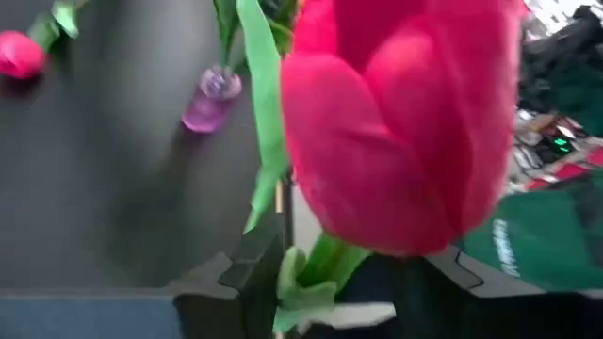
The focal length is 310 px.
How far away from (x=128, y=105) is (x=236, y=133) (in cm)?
14.1

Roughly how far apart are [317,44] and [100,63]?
416mm

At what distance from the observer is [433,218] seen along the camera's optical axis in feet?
0.211

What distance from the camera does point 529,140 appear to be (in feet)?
14.906

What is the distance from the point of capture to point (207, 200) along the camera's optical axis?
0.362 metres

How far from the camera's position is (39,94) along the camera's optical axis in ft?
1.015

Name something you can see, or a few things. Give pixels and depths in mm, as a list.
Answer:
- red tulip (405, 122): 58 mm
- bloom (391, 141): 59 mm

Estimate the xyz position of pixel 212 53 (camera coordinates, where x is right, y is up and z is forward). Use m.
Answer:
(-0.157, 0.204, 0.520)

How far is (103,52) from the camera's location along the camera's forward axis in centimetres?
38.6

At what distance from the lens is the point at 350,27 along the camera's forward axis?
6.0 cm

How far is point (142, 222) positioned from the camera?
0.304 metres

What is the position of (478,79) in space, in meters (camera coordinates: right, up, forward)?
(0.031, 0.016, 0.054)

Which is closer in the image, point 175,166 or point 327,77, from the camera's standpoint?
point 327,77

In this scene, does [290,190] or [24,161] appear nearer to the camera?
[24,161]

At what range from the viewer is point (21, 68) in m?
0.291

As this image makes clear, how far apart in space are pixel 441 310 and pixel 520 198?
64.2cm

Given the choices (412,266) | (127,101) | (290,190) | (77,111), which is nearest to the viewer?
(412,266)

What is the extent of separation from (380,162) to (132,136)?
35.9 centimetres
